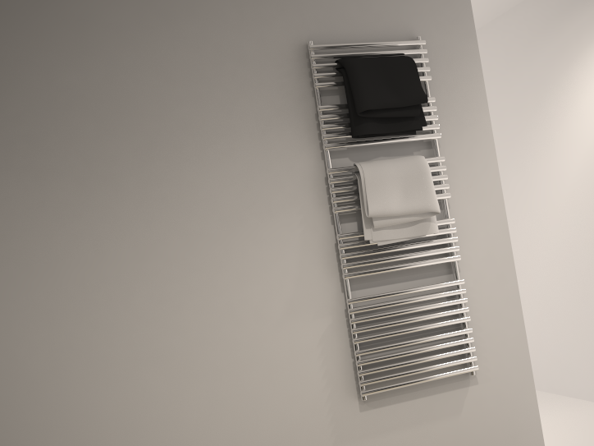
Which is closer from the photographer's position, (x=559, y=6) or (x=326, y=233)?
(x=326, y=233)

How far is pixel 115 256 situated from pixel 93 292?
5.2 inches

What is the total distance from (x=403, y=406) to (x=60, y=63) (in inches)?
65.4

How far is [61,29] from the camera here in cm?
237

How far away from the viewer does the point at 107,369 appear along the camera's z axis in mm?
2319

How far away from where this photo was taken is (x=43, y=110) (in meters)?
2.33

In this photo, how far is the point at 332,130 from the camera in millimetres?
2629

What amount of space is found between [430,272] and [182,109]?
3.53 ft

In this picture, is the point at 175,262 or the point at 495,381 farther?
the point at 495,381

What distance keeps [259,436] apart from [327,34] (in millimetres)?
1441

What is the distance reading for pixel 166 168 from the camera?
243cm

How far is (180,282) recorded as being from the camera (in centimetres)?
242

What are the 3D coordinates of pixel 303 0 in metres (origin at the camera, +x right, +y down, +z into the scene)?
(0.02, -0.81, 2.64)

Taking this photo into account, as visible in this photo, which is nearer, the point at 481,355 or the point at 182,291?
the point at 182,291

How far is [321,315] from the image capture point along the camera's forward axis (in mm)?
2554

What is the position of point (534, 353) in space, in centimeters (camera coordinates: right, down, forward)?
(162, 89, 493)

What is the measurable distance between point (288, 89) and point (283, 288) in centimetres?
71

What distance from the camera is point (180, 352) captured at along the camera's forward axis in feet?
7.86

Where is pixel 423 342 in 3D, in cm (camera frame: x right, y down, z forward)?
(46, 43, 262)

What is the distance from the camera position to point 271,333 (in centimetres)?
249

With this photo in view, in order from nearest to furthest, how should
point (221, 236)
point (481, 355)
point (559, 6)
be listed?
point (221, 236)
point (481, 355)
point (559, 6)

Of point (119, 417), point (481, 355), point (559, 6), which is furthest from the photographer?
point (559, 6)

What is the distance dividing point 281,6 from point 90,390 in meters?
1.46
